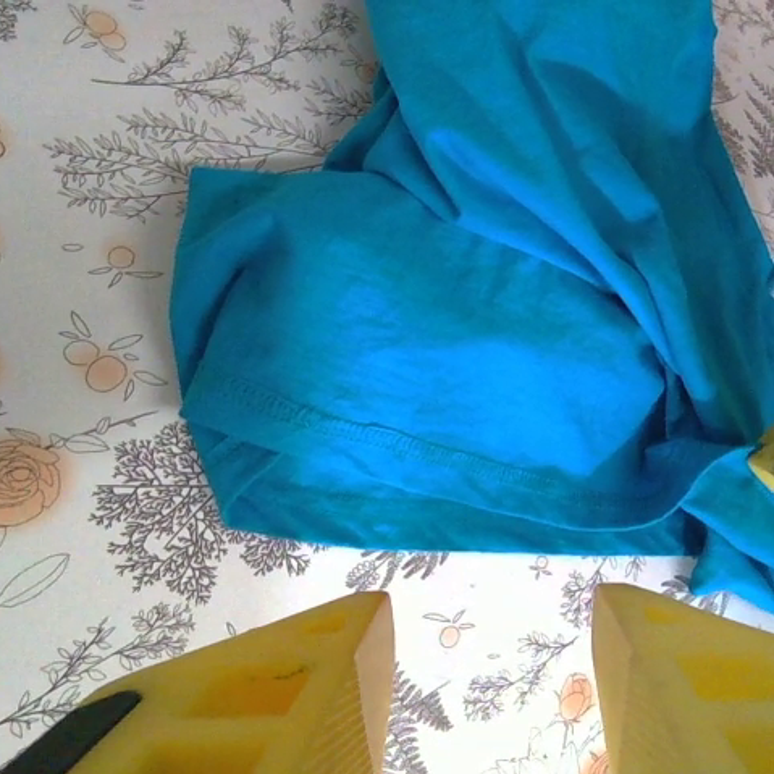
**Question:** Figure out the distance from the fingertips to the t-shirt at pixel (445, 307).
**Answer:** 15 centimeters.

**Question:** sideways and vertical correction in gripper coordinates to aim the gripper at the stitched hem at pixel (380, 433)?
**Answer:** Left by 4 centimeters, down by 4 centimeters.

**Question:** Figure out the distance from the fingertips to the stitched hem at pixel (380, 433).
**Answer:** 14 centimeters.

